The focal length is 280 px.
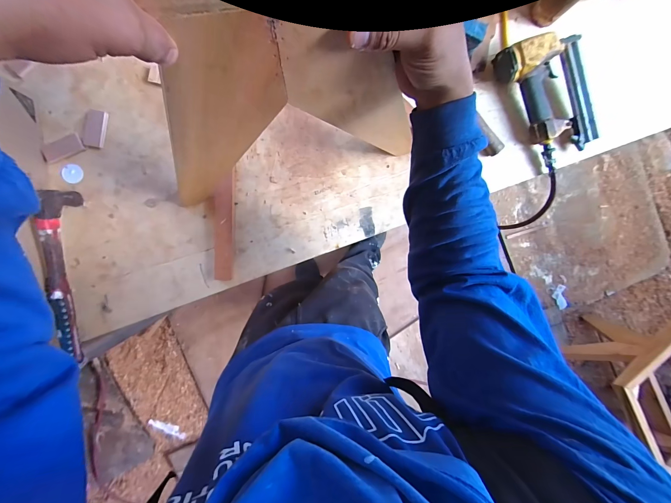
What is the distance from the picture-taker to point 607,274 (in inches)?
58.11

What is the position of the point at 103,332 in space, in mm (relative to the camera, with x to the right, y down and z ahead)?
(-435, 151, 531)

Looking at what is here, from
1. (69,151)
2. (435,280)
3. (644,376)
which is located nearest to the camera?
(435,280)

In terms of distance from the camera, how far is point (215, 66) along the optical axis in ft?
0.719

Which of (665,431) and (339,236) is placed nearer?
(339,236)

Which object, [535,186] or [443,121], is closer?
[443,121]

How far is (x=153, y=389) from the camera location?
4.423ft

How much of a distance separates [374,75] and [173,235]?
46.6 cm

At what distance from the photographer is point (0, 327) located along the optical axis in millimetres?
160

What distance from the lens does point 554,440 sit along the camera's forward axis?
19.6cm

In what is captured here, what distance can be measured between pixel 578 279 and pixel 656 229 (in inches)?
16.21

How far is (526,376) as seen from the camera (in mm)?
238

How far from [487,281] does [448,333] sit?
0.076m

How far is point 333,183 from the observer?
566mm

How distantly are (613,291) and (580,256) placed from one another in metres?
0.291

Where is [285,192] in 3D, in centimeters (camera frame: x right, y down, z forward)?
(-9.9, -11.6, 56.0)

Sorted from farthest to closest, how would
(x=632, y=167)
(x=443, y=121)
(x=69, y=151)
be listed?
1. (x=632, y=167)
2. (x=69, y=151)
3. (x=443, y=121)

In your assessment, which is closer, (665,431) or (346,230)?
(346,230)

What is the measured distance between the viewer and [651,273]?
1.462 m

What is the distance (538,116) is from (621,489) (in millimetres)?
589

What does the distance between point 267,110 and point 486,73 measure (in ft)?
1.646

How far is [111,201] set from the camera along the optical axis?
0.535 m

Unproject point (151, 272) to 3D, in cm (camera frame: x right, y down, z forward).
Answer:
(-35.2, 4.0, 54.2)
